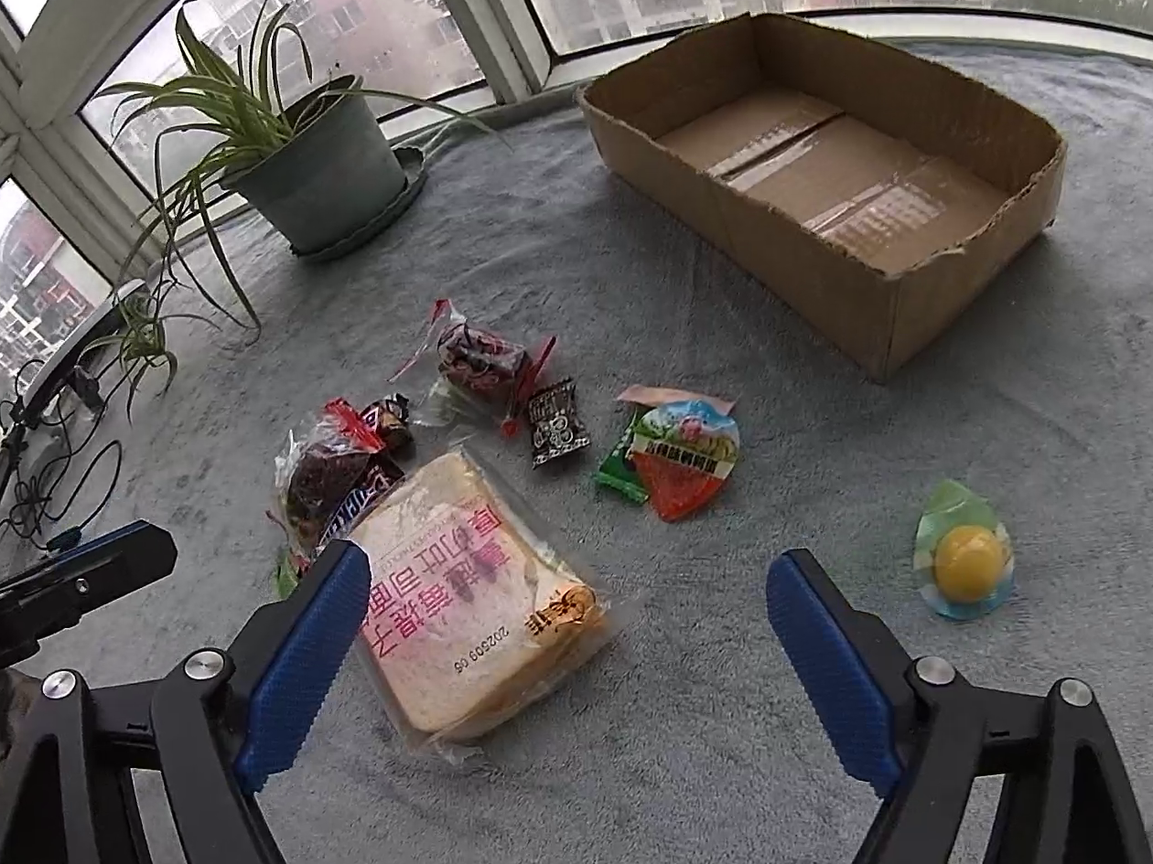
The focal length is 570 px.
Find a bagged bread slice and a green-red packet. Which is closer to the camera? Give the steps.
Bagged bread slice: pixel (468, 591), depth ≈ 19.2 cm
Green-red packet: pixel (674, 453), depth ≈ 21.6 cm
Comparison: 19.2 < 21.6
Closer: bagged bread slice
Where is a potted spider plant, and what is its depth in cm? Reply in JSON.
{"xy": [313, 170], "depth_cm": 38.4}
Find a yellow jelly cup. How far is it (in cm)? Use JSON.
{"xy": [963, 563], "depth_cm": 15.0}
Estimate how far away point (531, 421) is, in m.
0.266
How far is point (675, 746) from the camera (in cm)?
16.7
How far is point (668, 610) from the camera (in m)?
0.198
